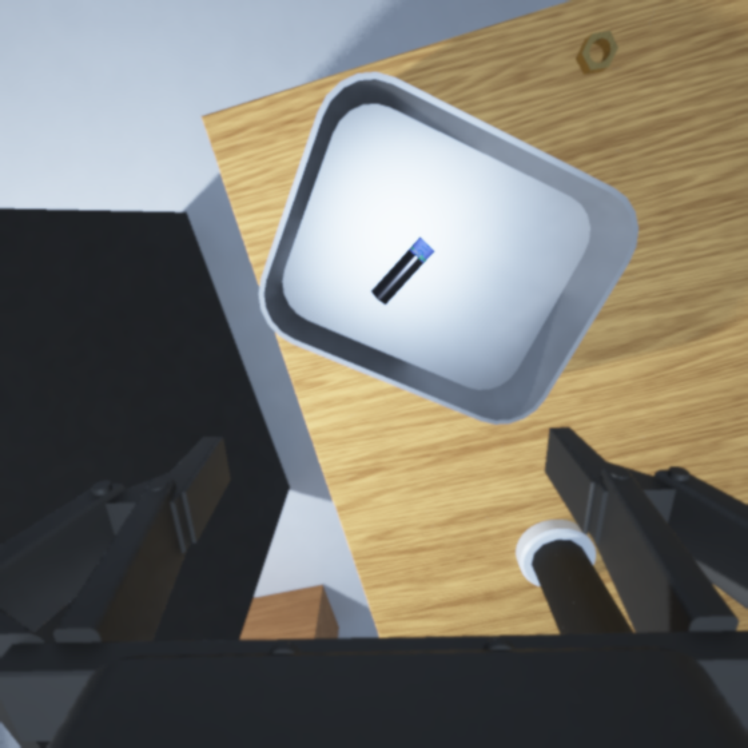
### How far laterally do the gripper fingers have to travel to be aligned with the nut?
18.7 cm right.

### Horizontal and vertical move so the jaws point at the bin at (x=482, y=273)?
10.1 cm right and 1.6 cm up.

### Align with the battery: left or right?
Right.

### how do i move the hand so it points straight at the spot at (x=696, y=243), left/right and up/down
30.4 cm right and 4.4 cm up.

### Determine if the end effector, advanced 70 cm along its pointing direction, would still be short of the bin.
No.

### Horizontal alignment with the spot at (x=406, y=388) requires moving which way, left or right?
Right.

